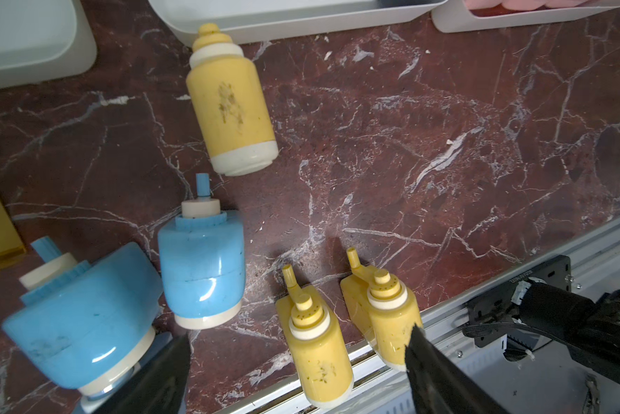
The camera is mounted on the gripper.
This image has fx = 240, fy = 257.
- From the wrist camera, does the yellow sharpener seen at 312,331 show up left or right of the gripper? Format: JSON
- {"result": "right"}
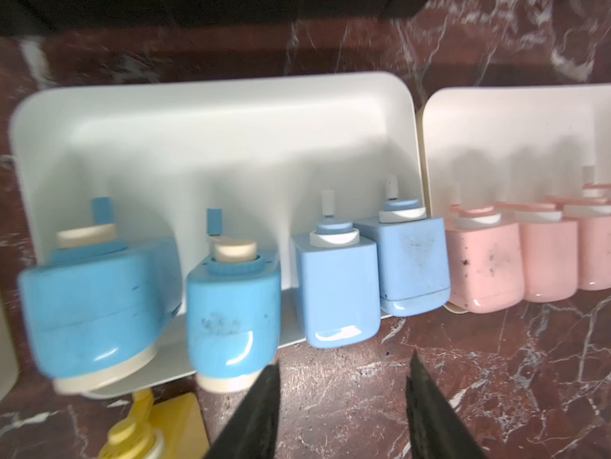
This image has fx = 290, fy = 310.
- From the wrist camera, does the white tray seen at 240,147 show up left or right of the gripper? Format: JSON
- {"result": "left"}
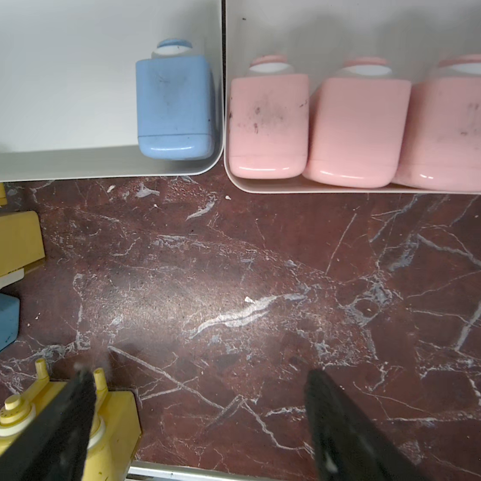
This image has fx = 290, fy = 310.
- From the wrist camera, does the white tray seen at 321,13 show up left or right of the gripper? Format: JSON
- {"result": "right"}
